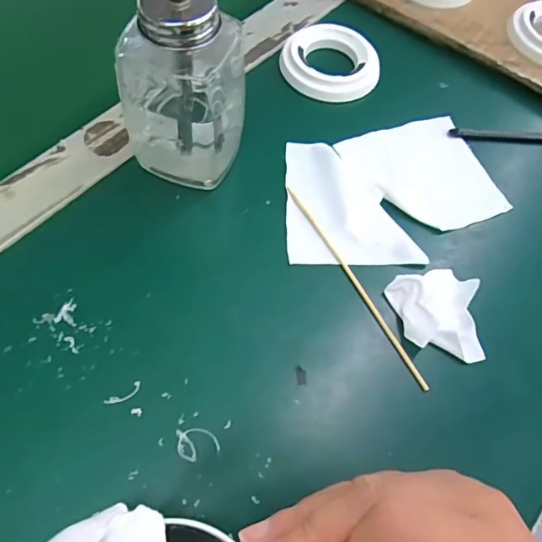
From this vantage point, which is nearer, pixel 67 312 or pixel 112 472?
pixel 112 472

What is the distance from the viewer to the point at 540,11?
38.8 cm

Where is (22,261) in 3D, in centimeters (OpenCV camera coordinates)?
(-14.1, -0.5, 27.5)

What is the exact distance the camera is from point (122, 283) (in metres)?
0.273

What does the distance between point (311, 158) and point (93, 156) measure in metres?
0.141

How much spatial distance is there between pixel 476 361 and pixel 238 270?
143 mm

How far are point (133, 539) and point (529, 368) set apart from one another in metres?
0.238

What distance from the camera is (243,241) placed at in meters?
0.292

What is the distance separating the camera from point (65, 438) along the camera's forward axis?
0.762ft

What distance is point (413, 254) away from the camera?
0.293m

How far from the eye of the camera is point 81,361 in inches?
9.88

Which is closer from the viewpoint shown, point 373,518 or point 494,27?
point 373,518

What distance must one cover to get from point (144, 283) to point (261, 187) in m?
0.097

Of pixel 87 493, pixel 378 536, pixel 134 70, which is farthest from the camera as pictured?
pixel 134 70

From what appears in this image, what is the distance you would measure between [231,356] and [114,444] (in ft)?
0.232

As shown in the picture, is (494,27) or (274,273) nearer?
(274,273)

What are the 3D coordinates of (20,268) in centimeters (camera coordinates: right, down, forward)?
(-14.1, -0.1, 27.2)

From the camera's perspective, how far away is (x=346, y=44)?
0.367m

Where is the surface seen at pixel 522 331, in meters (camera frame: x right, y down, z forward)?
(0.152, 0.037, 0.294)

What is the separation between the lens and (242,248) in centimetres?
29.0

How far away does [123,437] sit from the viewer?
234 millimetres

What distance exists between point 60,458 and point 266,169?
0.667 ft

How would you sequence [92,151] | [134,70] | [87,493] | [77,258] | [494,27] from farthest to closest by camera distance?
1. [494,27]
2. [92,151]
3. [77,258]
4. [134,70]
5. [87,493]
